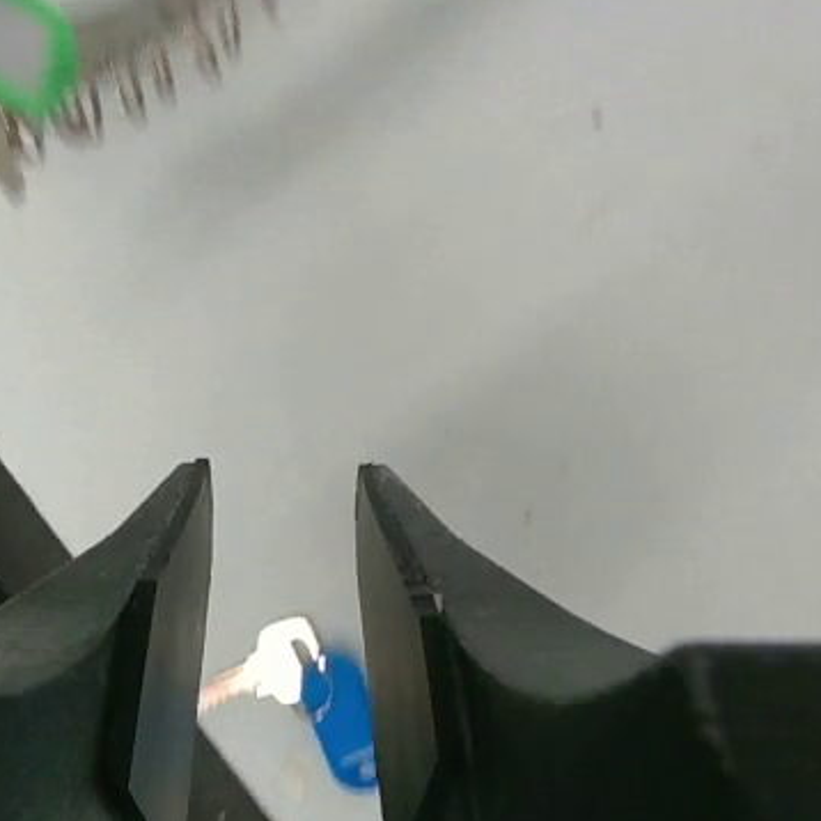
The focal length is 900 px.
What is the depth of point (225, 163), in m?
0.334
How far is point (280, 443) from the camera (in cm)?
32.0
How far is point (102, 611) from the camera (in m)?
0.086
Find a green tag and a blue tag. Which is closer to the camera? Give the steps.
Green tag: at (1, 42), depth ≈ 17.1 cm
Blue tag: at (333, 696), depth ≈ 30.6 cm
Compare the depths: 17.1 < 30.6
Closer: green tag
